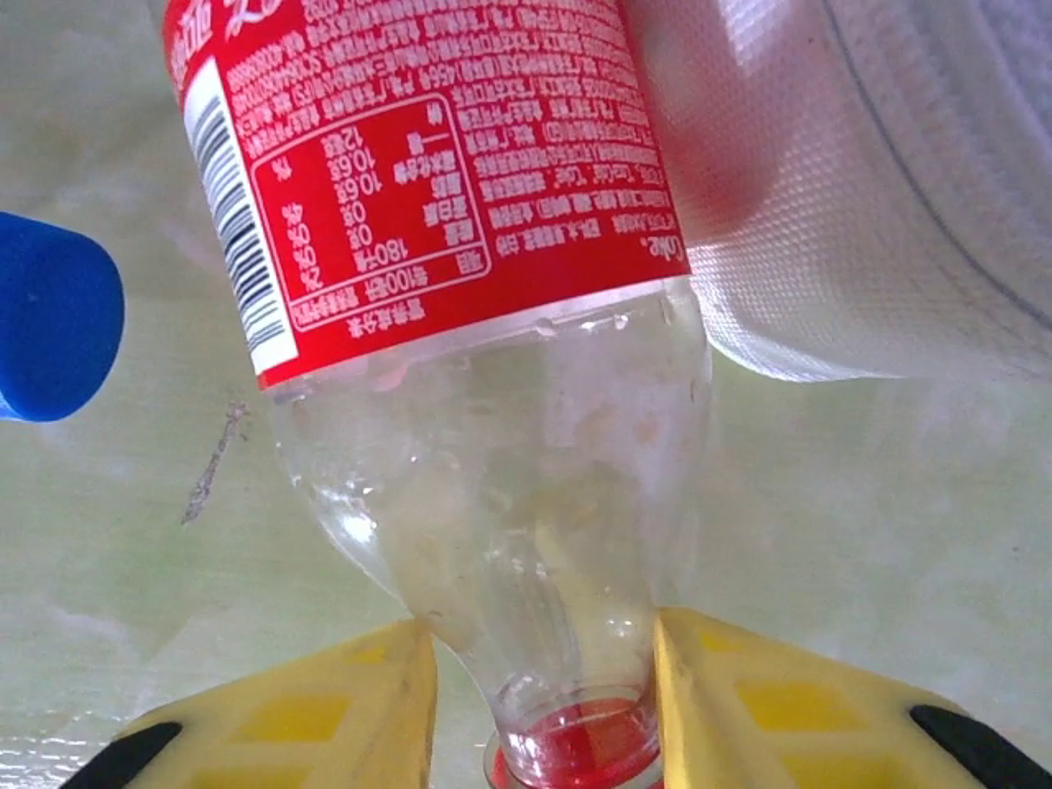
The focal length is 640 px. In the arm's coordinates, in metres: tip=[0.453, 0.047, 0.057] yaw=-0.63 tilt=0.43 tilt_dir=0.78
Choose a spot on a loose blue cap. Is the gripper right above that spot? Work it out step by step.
Loose blue cap: at (50, 313)
Going straight down, the gripper lands at: (542, 646)
Offset right in the image: about -0.070 m
Offset up in the image: about 0.050 m
Image right, in the arm's axes = (cos(yaw), sin(yaw)) = (cos(-0.63), sin(-0.63)) = (0.808, -0.589)
Image up, in the arm's axes = (-sin(yaw), cos(yaw)) = (0.589, 0.808)
Move = offset right * image right + offset up * image up = -0.070 * (0.808, -0.589) + 0.050 * (0.589, 0.808) = (-0.027, 0.082) m
Target = tip + move = (0.453, 0.047) + (-0.027, 0.082) = (0.426, 0.129) m
Length of the move = sqrt((-0.027)^2 + 0.082^2) = 0.086 m
Lined up (within 0.02 m)? 0.086 >= 0.02, so no
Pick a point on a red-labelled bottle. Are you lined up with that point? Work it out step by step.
Red-labelled bottle: at (444, 214)
Going straight down, the gripper lands at: (542, 646)
Offset right in the image: about -0.010 m
Offset up in the image: about 0.057 m
Image right, in the arm's axes = (cos(yaw), sin(yaw)) = (cos(-0.63), sin(-0.63)) = (0.808, -0.589)
Image up, in the arm's axes = (-sin(yaw), cos(yaw)) = (0.589, 0.808)
Move = offset right * image right + offset up * image up = -0.010 * (0.808, -0.589) + 0.057 * (0.589, 0.808) = (0.025, 0.052) m
Target = tip + move = (0.453, 0.047) + (0.025, 0.052) = (0.478, 0.099) m
Length of the move = sqrt(0.025^2 + 0.052^2) = 0.058 m
Lined up (within 0.02 m)? 0.058 >= 0.02, so no
